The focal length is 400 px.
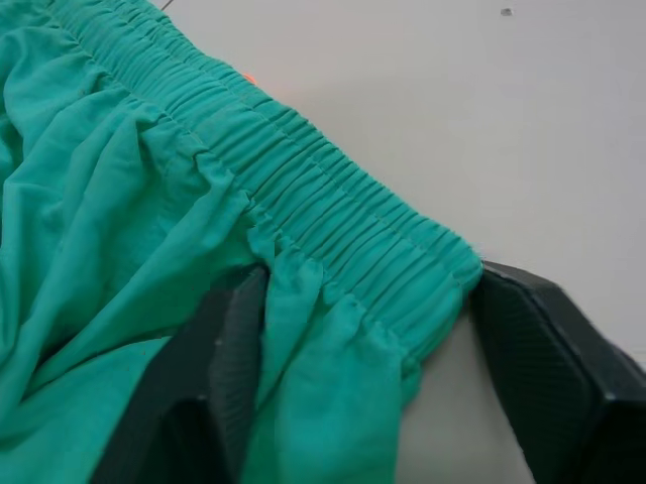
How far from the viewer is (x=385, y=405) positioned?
7.5cm

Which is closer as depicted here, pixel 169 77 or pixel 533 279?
pixel 533 279

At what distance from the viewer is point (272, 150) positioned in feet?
0.305

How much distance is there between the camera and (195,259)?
91 millimetres

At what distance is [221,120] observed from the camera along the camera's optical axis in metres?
0.094

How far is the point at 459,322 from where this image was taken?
0.286 feet

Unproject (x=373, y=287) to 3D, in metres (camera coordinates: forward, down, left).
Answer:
(0.084, 0.010, -0.011)

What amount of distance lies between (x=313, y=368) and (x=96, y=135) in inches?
3.14

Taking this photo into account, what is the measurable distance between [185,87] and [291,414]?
0.083 metres

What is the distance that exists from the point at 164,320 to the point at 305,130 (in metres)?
0.056

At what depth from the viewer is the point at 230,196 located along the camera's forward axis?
9.2 centimetres

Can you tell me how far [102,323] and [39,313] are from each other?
14 mm

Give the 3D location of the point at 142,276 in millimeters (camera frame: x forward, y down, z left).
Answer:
(89, 8, 40)

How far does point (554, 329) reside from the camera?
6.3cm

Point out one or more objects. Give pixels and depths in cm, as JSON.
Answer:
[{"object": "gathered waistband", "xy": [333, 228], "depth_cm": 8.9}]

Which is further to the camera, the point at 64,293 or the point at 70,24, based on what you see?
the point at 70,24

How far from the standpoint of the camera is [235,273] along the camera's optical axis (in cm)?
8.7
